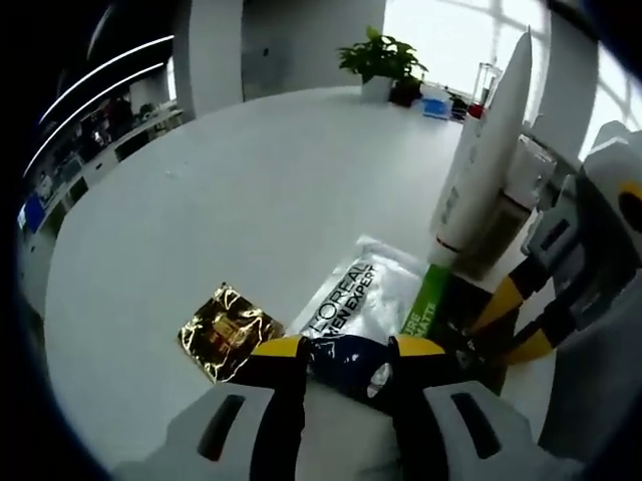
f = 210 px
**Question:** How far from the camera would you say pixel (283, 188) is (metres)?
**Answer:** approximately 0.235m

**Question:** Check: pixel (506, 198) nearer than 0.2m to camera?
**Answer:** yes

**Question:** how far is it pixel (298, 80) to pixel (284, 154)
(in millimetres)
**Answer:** approximately 2712mm

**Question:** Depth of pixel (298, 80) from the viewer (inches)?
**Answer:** approximately 81.8in

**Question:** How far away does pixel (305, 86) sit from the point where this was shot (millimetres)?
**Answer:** approximately 2127mm

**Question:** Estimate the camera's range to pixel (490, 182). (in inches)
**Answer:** approximately 3.8in

